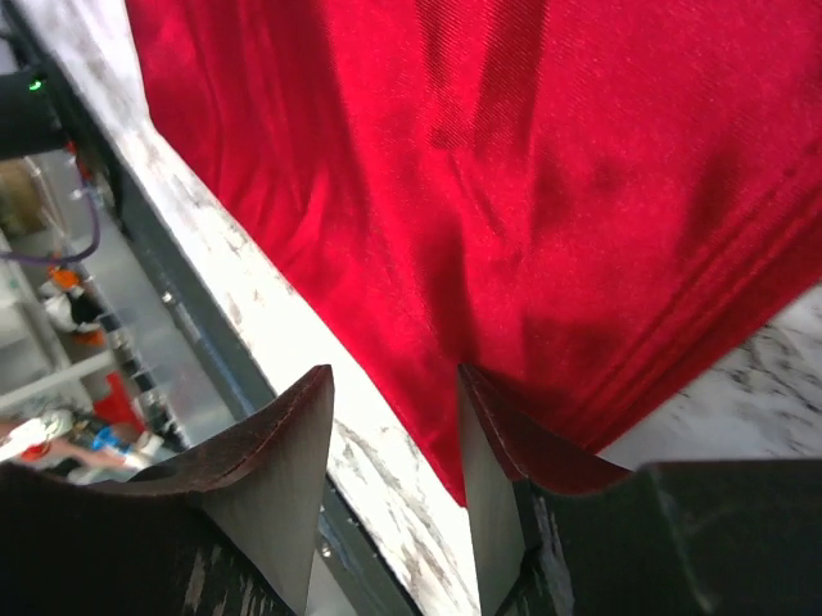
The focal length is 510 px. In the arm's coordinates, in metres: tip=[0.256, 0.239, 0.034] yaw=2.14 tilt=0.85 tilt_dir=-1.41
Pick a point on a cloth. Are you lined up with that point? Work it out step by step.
Cloth: at (558, 195)
Where the gripper would land if lowered straight down: (425, 358)
Gap right in the picture ≈ 0.037 m
Gap up in the picture ≈ 0.062 m
Picture right, in the arm's axes = (cos(yaw), sin(yaw)) = (cos(2.14), sin(2.14)) = (-0.539, 0.842)
Picture up, in the arm's axes = (-sin(yaw), cos(yaw)) = (-0.842, -0.539)
Move = gap right · picture right + gap up · picture up = 0.037 · (-0.539, 0.842) + 0.062 · (-0.842, -0.539) = (-0.072, -0.002) m
Goal = tip + move = (0.256, 0.239) + (-0.072, -0.002) = (0.184, 0.237) m
Length of the move = √((-0.072)² + (-0.002)²) = 0.072 m
Lined up (within 0.02 m)? 0.072 ≥ 0.02, so no
